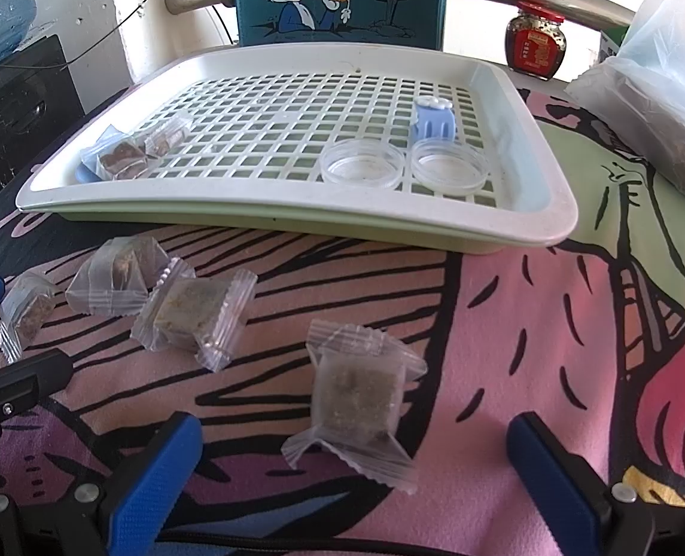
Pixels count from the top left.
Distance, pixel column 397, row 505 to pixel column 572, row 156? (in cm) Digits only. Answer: 26.2
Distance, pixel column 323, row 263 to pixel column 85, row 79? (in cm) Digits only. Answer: 57.2
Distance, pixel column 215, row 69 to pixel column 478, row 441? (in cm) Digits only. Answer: 38.5
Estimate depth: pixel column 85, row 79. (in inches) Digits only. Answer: 16.3
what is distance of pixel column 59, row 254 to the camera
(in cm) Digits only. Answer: 17.6
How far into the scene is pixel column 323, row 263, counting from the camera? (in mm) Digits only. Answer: 158
